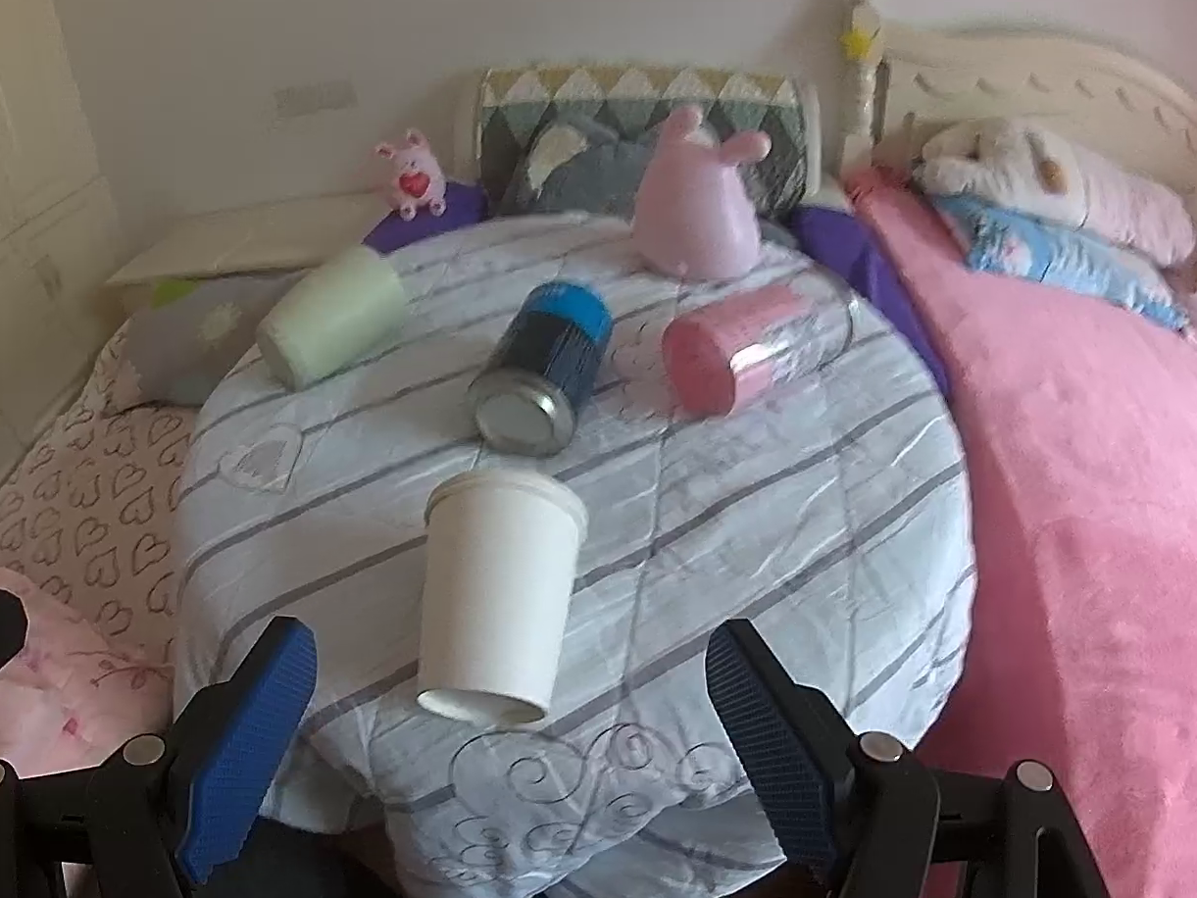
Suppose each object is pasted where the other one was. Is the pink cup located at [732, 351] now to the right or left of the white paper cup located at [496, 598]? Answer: left
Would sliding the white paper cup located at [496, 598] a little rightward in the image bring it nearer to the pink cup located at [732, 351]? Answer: yes
